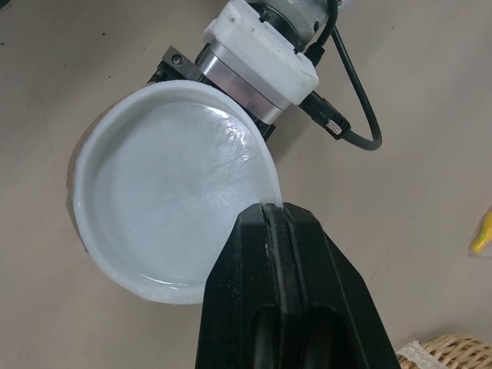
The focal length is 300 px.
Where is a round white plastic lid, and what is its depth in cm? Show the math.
Location: (177, 159)
Opposite edges: (102, 269), (238, 105)
Apparent size = sqrt((238 - 102)^2 + (269 - 105)^2) = 213 px
Physical size: about 6.9 cm
Depth = focal length * physical size / apparent size = 300 * 6.9 / 213 = 9.7 cm
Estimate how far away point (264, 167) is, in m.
0.105
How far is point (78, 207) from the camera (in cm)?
9.0
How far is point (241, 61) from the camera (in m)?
0.111
